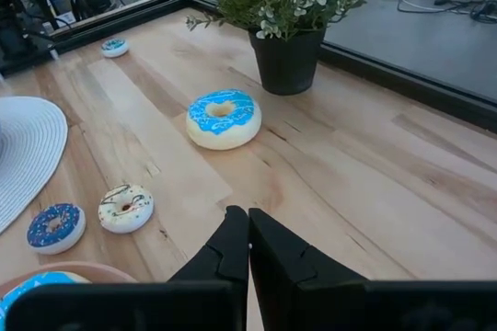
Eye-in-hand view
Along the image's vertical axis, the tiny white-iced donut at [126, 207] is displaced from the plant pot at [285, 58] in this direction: down.
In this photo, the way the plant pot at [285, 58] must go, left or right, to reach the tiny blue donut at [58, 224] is left.
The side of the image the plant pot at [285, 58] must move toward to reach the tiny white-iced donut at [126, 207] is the left.
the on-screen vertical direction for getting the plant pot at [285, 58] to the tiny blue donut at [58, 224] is down
